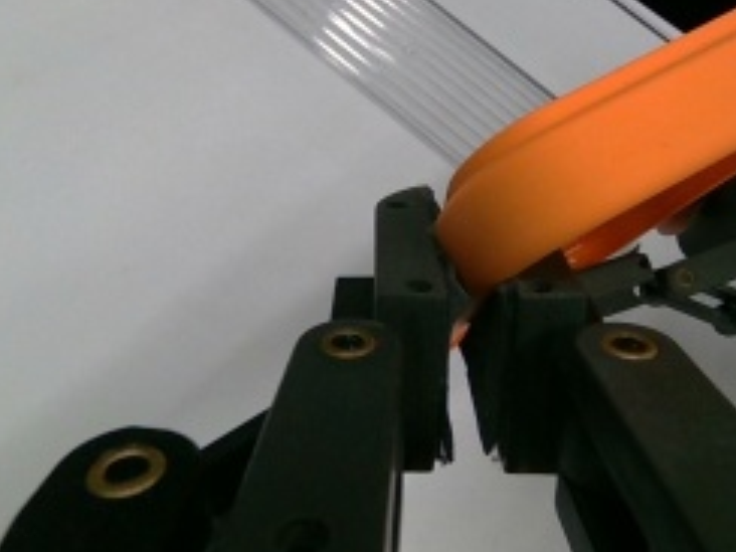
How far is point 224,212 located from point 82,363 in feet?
0.28

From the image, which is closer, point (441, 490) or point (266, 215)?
point (441, 490)

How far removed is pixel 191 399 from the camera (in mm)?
254

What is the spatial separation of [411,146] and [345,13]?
0.10m

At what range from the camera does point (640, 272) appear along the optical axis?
0.572 feet

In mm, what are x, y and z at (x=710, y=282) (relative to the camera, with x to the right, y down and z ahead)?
(94, 2, 173)

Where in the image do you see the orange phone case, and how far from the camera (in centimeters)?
(704, 79), 8.2 centimeters

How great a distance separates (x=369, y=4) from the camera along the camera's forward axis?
38.2cm

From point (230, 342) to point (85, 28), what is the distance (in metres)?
0.18

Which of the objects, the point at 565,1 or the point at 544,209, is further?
the point at 565,1

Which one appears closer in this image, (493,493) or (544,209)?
(544,209)

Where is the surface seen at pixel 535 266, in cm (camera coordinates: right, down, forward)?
(2.4, -0.1, 9.3)

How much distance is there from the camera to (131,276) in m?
0.27

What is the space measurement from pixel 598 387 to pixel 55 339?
0.23 metres

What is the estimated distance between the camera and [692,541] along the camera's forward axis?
0.05 metres

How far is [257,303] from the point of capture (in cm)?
27.9

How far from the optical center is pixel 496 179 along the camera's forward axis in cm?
8.8

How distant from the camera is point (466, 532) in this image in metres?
0.26
